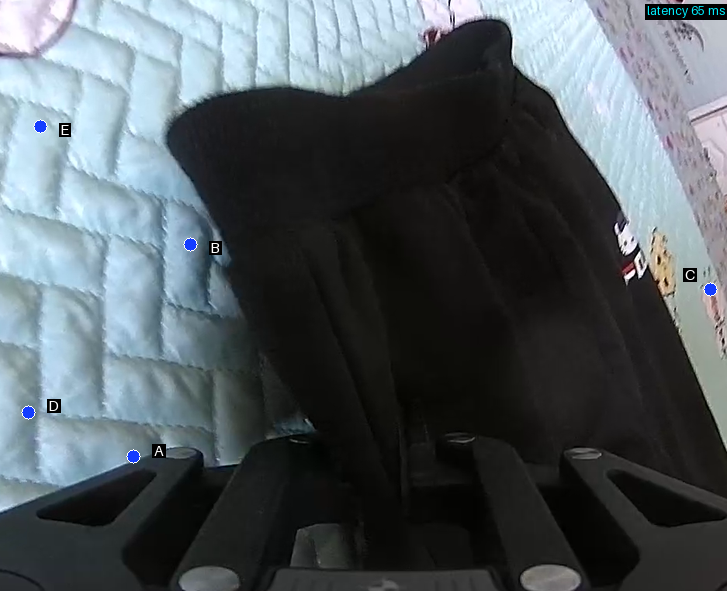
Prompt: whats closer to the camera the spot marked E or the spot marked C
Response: spot marked E

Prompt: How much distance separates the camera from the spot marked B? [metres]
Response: 0.155

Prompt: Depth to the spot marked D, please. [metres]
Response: 0.110

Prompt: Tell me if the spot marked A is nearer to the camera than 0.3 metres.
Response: yep

